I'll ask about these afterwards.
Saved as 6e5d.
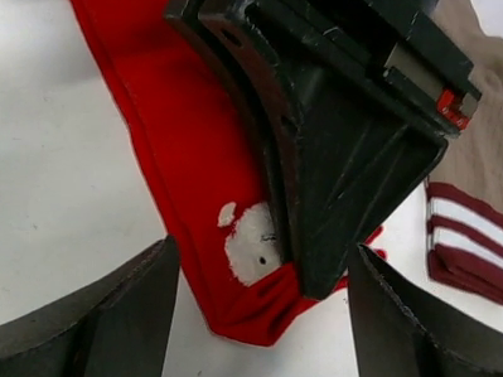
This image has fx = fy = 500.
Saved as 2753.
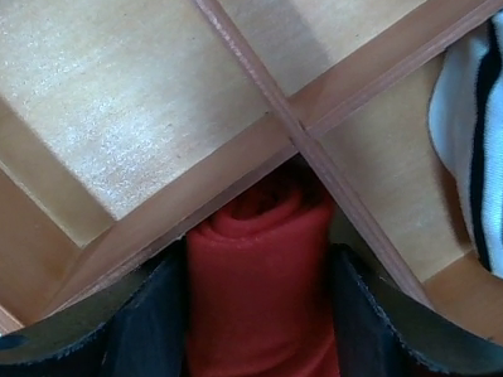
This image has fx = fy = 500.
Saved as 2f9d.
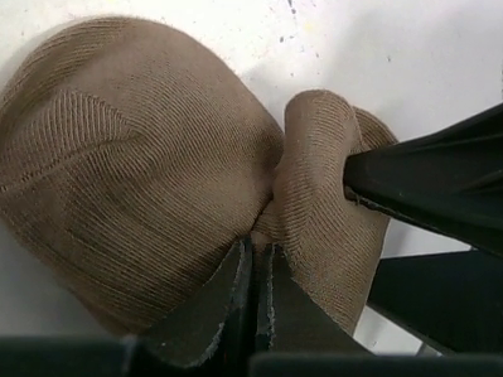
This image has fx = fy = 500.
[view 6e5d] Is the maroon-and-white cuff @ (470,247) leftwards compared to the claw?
no
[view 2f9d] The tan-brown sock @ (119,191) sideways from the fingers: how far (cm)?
3.2 centimeters to the left
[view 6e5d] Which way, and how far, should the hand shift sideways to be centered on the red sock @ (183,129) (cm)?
3.5 centimeters to the left
